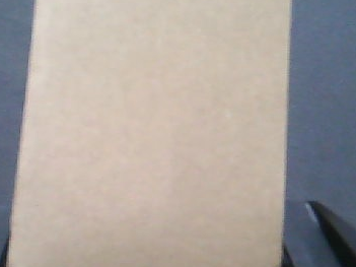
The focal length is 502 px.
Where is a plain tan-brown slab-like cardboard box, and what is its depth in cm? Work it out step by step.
Pixel: (155, 127)
Edges: (25, 112), (286, 121)
Apparent size = √((286 − 25)² + (121 − 112)²) = 261 px
Actual size ≈ 4.7 cm
Depth = focal length × actual size / apparent size = 502 × 4.7 / 261 = 9.0 cm
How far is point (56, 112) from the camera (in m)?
0.090
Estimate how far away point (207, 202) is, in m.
0.088
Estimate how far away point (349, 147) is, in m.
0.555
